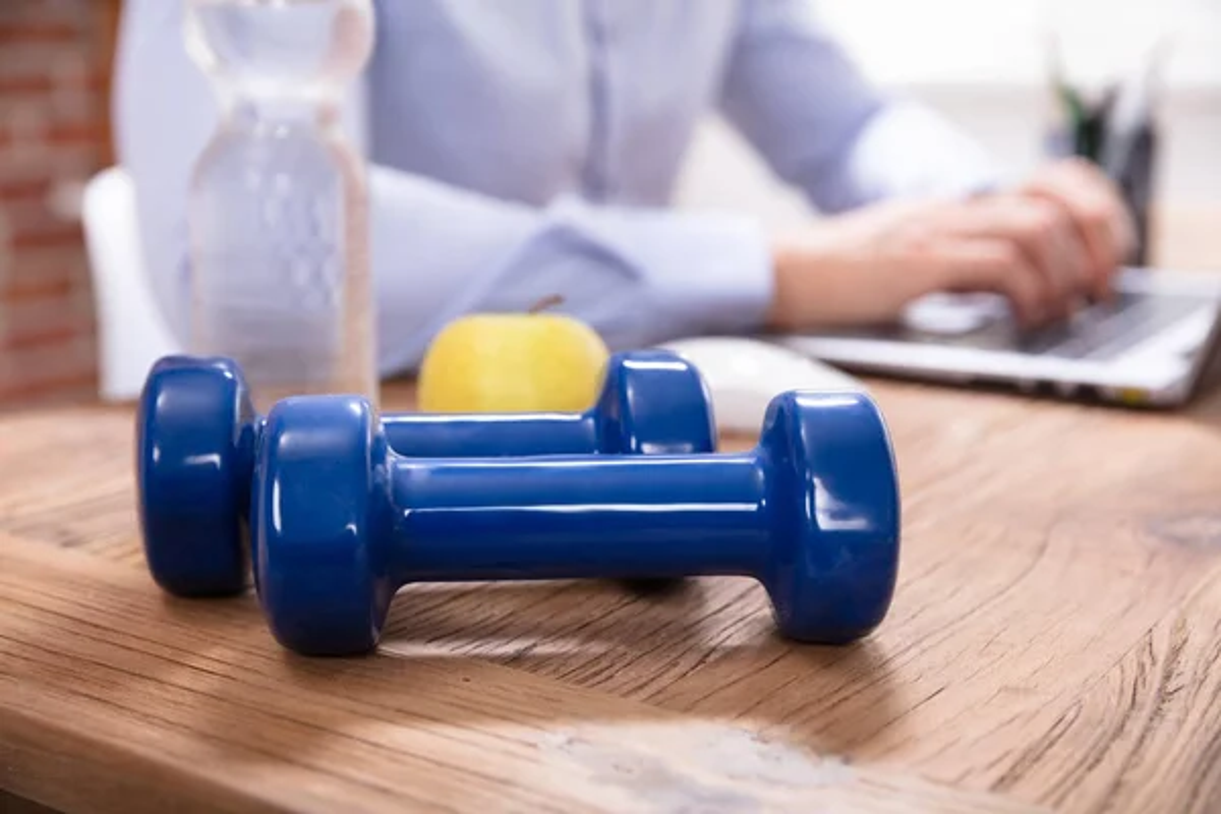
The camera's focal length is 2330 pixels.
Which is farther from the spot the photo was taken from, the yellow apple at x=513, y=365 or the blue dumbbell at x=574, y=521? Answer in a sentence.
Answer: Of the yellow apple at x=513, y=365 and the blue dumbbell at x=574, y=521, the more remote from the camera is the yellow apple.
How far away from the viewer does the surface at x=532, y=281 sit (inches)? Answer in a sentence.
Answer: Looking through the camera, the surface at x=532, y=281 is about 42 in away.
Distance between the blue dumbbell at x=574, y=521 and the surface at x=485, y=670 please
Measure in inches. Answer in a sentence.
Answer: distance from the blue dumbbell at x=574, y=521 to the surface at x=485, y=670 is roughly 2 in
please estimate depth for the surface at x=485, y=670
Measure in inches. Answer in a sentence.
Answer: The depth of the surface at x=485, y=670 is 27 in.
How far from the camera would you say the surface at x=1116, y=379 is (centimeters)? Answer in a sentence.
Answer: From the viewpoint of this photo, the surface at x=1116, y=379 is 96 cm away.
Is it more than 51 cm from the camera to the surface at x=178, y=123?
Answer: Yes.
